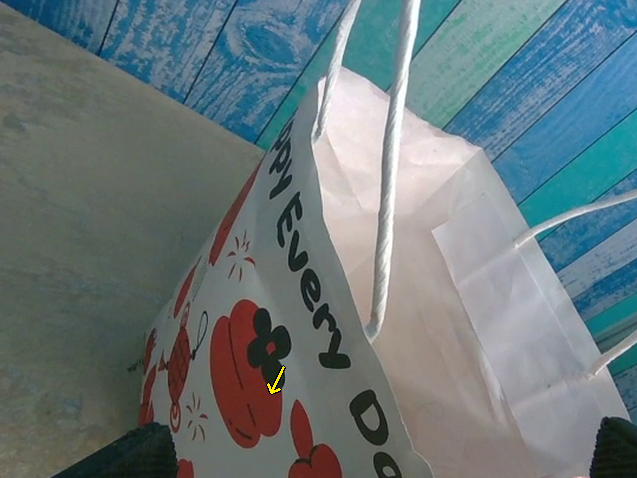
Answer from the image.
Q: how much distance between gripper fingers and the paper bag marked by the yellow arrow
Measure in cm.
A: 8.2 cm.
